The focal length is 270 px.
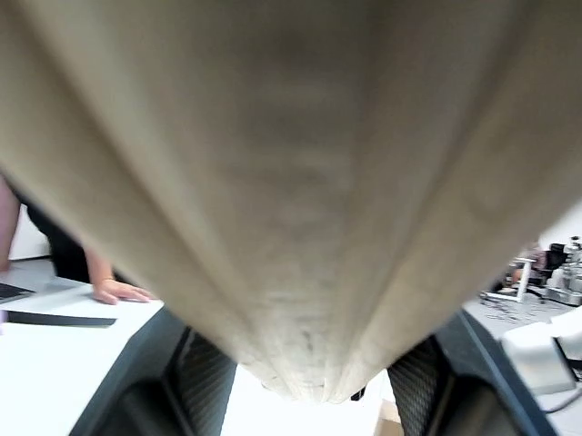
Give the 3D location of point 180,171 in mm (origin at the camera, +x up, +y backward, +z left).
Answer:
(9, -40, 17)

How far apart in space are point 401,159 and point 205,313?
4.7 centimetres

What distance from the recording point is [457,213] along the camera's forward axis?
4.2 centimetres

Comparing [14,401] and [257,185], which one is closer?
[257,185]

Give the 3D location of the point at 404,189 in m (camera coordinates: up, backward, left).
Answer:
(0.007, -0.040, -0.015)

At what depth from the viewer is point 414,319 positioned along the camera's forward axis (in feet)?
0.19

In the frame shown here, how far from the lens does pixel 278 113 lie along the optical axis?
0.118ft

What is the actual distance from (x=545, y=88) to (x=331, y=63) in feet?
0.09

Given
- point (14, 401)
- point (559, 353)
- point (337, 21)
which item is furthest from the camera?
point (14, 401)

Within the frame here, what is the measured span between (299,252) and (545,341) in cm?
35.8

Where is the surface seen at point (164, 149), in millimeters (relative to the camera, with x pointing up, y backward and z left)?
(12, -39, 19)

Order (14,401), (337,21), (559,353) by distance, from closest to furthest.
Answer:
(337,21)
(559,353)
(14,401)

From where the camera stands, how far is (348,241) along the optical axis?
0.04 m

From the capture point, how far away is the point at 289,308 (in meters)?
0.06

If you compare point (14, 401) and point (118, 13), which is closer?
point (118, 13)

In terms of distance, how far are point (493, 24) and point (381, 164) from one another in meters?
0.02

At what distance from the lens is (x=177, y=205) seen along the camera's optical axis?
0.04m

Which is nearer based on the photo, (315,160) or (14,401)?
(315,160)

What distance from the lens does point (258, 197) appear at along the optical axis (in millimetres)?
41

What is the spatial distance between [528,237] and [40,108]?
76 mm

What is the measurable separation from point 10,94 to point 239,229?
3.6 cm

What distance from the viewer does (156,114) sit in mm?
37

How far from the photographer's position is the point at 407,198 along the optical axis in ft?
0.13
